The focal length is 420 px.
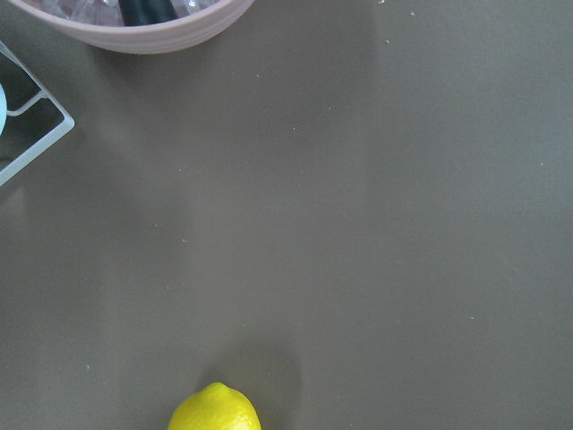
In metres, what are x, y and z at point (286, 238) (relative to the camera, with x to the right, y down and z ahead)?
(-0.001, 0.016, 0.313)

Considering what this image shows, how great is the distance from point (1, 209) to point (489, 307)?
14.56 inches

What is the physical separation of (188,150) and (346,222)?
130 mm

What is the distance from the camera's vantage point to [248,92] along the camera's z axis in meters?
0.316

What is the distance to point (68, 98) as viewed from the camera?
30.2cm

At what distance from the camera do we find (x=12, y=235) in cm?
29.3

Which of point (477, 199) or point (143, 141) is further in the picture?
point (477, 199)

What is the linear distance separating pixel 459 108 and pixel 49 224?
1.056ft

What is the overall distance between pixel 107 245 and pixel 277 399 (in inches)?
6.55

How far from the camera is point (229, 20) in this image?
0.252 meters

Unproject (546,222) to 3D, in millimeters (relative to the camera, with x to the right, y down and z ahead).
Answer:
(209, 4, 334)

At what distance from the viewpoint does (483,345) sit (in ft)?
1.062

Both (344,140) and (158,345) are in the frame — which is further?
(344,140)

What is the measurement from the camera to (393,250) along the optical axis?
32.0 centimetres

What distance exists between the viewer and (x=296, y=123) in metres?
0.318

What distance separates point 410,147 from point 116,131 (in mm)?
222

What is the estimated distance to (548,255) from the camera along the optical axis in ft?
1.093

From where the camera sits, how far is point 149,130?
0.307 meters

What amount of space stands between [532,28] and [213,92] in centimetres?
26.7

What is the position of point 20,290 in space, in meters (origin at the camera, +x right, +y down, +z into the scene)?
(-0.188, 0.052, 0.292)
